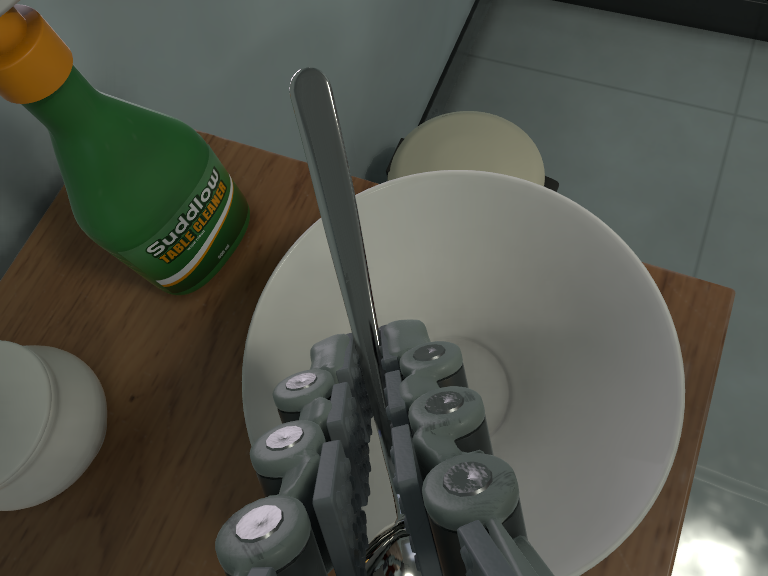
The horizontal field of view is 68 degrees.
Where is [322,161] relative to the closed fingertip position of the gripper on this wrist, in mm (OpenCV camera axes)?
(-15, -63, 12)

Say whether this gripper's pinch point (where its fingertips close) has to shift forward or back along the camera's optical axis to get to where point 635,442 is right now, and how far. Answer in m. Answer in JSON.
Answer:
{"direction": "forward", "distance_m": 0.089}

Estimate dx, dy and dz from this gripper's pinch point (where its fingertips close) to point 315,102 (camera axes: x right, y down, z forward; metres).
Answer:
(-0.017, -0.079, 0.011)

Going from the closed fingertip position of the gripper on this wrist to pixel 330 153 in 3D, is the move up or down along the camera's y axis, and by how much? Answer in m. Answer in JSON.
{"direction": "up", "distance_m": 0.065}

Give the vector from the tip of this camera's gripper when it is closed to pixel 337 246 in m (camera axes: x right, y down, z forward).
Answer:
(-0.011, -0.039, 0.010)

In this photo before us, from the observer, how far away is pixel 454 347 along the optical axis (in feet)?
0.438

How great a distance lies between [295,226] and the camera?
1.236 feet

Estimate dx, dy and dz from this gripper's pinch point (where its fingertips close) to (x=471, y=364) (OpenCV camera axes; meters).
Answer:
(0.052, 0.016, 0.173)

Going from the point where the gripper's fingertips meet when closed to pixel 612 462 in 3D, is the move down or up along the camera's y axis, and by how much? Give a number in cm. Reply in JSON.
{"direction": "down", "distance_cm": 4.7}

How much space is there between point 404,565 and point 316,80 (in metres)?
0.145

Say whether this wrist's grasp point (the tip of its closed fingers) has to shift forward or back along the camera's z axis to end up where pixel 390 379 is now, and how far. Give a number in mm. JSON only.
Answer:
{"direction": "back", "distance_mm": 19}

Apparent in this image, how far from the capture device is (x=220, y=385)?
34.3 centimetres

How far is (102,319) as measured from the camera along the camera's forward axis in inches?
14.55

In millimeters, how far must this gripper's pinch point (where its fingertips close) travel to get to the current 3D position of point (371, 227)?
153

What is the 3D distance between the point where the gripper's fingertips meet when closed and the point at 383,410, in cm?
0.8

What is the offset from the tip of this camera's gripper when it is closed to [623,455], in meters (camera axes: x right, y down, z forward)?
(0.103, 0.043, 0.090)

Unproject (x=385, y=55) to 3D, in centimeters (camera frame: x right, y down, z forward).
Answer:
(0.3, -39.3, 95.4)

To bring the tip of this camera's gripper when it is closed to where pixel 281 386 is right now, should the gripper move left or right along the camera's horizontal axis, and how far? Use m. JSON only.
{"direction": "left", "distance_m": 0.023}
